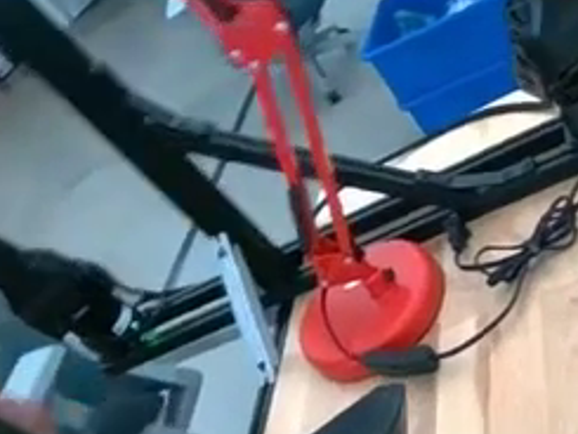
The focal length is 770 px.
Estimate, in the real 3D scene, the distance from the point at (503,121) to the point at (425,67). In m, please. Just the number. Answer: 1.683
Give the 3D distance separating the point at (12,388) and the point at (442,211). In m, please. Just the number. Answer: 0.844
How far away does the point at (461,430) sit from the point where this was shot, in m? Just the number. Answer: 0.546
